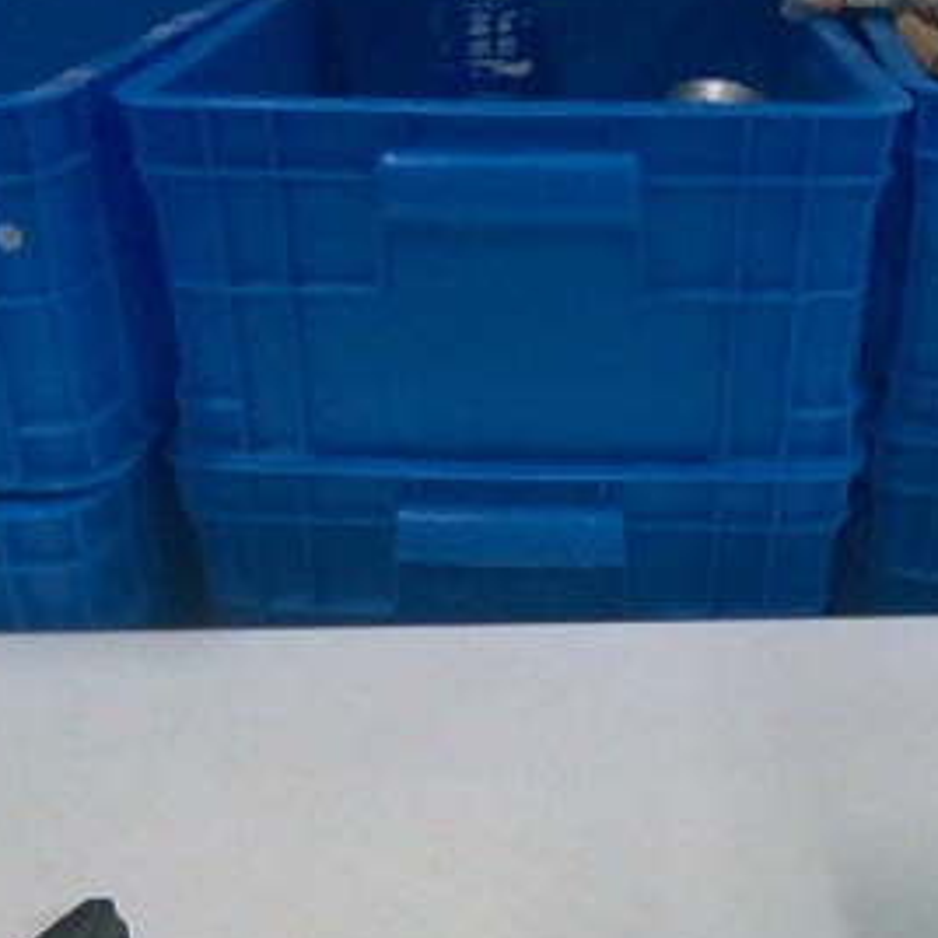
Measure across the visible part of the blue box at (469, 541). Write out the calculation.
Actual size: about 29.0 cm
Edge pixels: (199, 537), (829, 547)
Size in the image = sqrt((829 - 199)^2 + (547 - 537)^2) = 630 px
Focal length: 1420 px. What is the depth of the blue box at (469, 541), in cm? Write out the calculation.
Depth = focal length * actual size / size in the image = 1420 * 29.0 / 630 = 65.4 cm
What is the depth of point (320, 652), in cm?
59.2
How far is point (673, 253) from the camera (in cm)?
57.9
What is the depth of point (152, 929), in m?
0.45
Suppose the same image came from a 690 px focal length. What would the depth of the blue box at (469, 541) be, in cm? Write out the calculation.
Depth = focal length * actual size / size in the image = 690 * 29.0 / 630 = 31.8 cm
